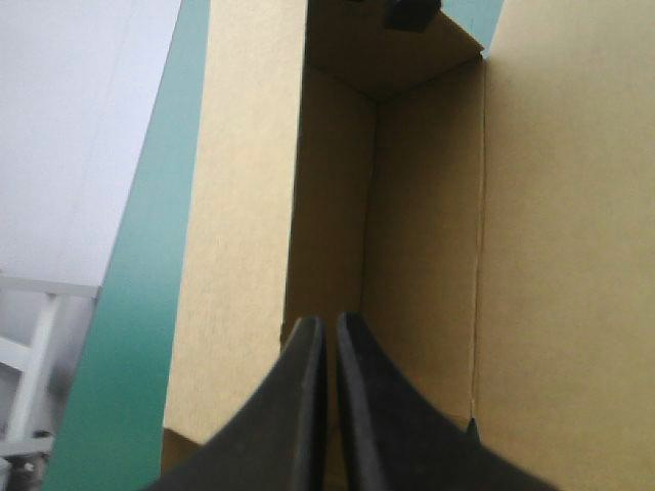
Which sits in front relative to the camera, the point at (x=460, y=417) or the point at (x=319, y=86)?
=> The point at (x=460, y=417)
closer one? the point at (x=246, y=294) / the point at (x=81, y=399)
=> The point at (x=246, y=294)
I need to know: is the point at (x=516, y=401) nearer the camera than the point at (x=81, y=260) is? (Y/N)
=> Y
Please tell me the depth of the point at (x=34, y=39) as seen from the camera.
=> 1.707 metres
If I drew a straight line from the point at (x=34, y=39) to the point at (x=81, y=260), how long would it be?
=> 0.763 metres
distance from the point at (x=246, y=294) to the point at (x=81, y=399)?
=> 0.524 metres
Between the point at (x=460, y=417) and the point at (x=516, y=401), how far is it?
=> 0.041 metres
